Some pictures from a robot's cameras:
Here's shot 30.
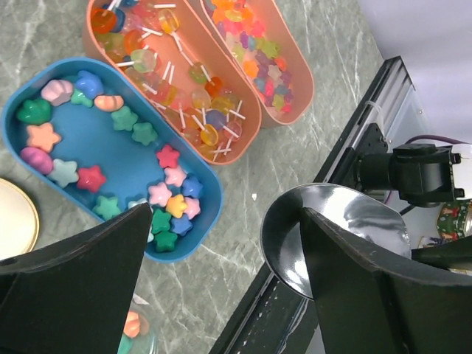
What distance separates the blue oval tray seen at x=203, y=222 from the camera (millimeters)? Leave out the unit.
298
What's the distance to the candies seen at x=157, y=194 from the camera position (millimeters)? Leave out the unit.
283
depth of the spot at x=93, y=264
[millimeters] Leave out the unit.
92
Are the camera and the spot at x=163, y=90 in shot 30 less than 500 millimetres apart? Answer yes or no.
Yes
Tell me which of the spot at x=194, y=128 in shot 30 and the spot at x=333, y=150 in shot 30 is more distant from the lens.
spot at x=333, y=150 in shot 30
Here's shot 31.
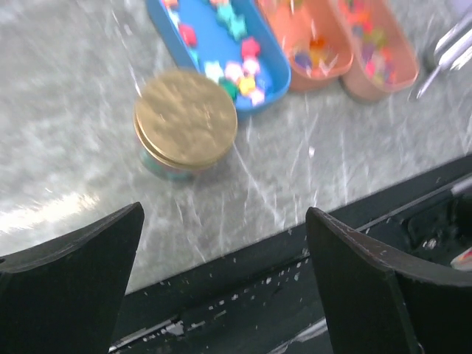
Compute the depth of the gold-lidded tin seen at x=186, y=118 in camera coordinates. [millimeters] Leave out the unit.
231
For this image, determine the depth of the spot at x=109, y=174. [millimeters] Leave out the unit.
264
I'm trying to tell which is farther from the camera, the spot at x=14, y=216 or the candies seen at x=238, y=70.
candies seen at x=238, y=70
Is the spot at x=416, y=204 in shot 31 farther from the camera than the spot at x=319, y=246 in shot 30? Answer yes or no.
Yes
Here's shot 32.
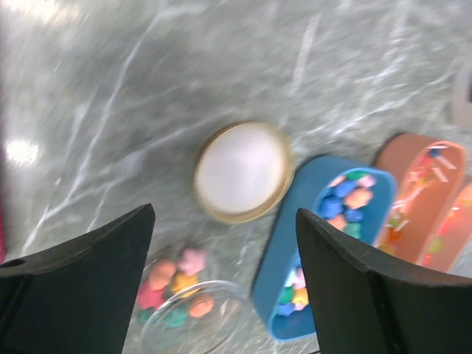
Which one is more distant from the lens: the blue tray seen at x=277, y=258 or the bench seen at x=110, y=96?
blue tray
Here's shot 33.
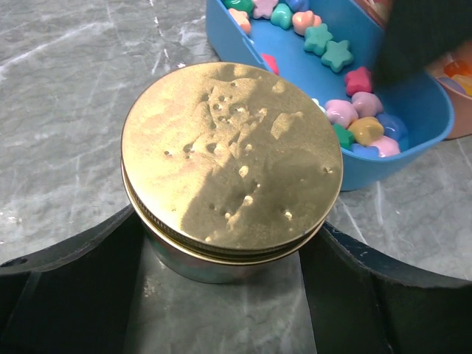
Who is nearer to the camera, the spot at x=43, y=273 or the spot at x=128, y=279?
spot at x=43, y=273
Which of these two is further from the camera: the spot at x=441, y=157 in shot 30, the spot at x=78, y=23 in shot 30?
spot at x=441, y=157 in shot 30
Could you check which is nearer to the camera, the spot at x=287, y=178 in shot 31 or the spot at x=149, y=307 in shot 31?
spot at x=149, y=307 in shot 31
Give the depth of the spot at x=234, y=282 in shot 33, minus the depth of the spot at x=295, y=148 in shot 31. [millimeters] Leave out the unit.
-193
